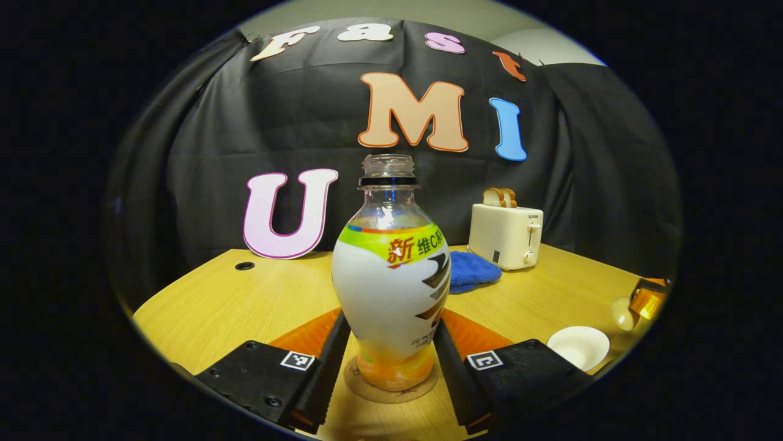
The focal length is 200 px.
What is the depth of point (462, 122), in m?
0.585
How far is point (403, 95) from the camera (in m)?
0.510
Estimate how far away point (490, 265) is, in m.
0.356
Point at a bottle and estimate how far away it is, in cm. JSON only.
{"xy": [389, 256], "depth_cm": 8.2}
